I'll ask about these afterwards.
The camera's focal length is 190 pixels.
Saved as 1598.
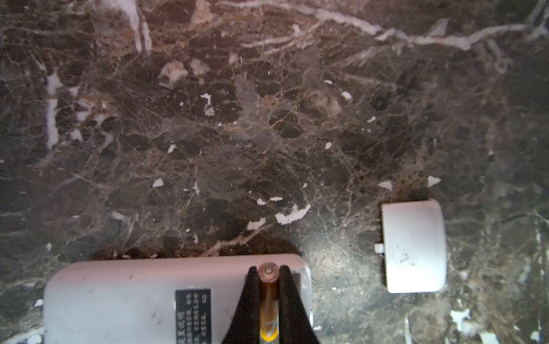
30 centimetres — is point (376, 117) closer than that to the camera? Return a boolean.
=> true
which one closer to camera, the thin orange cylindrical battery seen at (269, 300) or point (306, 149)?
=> the thin orange cylindrical battery seen at (269, 300)
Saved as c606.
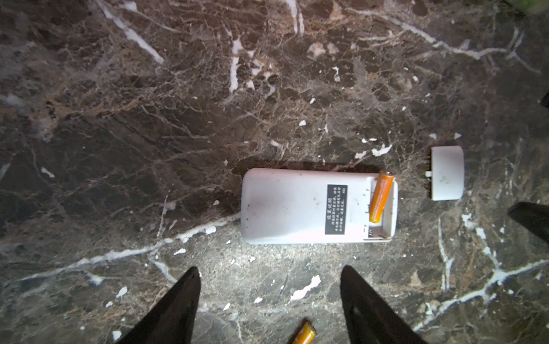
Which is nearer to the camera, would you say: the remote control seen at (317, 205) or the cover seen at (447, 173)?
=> the remote control
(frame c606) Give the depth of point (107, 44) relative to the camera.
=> approximately 13.9 centimetres
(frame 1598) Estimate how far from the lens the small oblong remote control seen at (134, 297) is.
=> approximately 9.5 centimetres
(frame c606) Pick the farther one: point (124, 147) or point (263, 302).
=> point (263, 302)
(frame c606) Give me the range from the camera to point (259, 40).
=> approximately 15.6 centimetres
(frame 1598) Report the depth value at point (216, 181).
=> approximately 11.2 centimetres
